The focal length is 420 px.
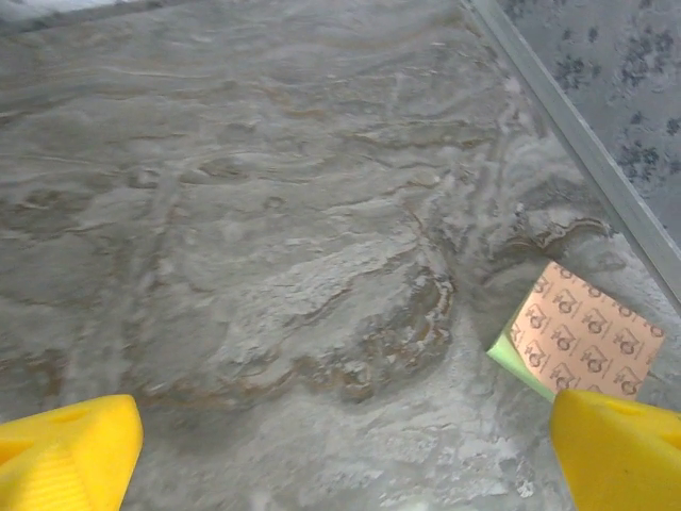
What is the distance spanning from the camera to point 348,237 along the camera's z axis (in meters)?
0.29

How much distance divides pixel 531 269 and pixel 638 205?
0.524ft

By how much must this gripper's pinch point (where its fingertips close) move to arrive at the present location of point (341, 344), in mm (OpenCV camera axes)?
(-2, 19, 165)

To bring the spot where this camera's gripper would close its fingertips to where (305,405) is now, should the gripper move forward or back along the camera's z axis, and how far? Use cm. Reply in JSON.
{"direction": "forward", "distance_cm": 14.9}

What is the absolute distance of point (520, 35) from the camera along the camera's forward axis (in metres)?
0.46

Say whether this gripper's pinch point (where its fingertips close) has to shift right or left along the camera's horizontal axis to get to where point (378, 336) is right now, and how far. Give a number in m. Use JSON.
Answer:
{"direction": "right", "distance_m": 0.022}

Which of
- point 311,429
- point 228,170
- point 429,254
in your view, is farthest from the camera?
point 228,170

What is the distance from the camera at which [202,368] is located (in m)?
0.25

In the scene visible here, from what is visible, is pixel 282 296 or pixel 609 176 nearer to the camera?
pixel 282 296

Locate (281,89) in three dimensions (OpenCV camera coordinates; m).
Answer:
(-0.052, -0.144, 0.359)

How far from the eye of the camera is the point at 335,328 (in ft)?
0.86

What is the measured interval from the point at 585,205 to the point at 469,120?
0.366 feet

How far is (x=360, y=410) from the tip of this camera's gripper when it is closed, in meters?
0.16

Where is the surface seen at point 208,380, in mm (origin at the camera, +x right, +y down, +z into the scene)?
(-80, 75, 249)

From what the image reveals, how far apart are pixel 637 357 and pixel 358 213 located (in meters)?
0.20

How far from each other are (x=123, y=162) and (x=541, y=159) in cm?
32.7

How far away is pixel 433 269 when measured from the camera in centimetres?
28.0

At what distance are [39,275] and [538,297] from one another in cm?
33.0

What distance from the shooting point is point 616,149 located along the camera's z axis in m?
0.37

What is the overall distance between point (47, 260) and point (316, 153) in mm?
207

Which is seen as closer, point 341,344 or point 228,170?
point 341,344

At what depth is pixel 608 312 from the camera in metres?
0.25

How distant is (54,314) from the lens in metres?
0.27

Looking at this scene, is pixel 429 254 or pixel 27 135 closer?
pixel 429 254

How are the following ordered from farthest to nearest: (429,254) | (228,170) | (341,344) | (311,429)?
1. (228,170)
2. (429,254)
3. (341,344)
4. (311,429)

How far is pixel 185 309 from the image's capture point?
0.27m

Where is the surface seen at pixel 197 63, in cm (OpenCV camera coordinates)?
(-13.2, -17.6, 37.6)
